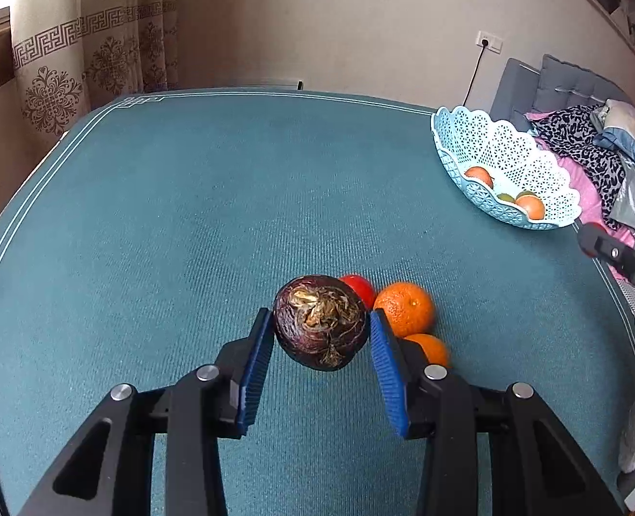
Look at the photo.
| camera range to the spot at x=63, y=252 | 7.3 inches |
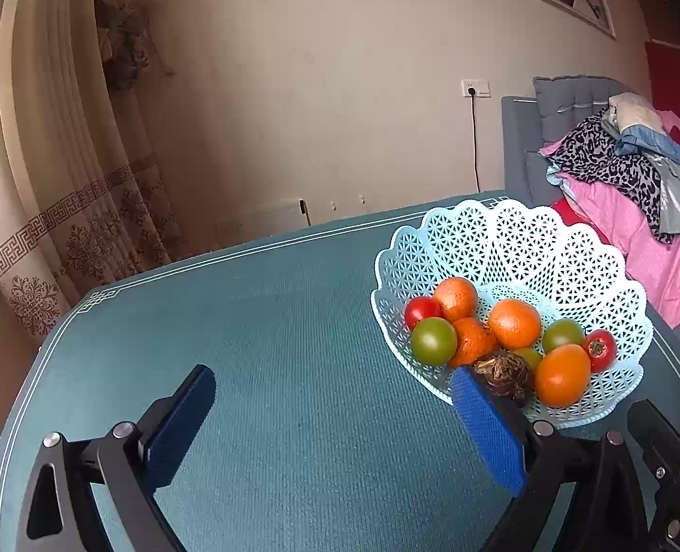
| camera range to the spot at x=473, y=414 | 3.5 inches |
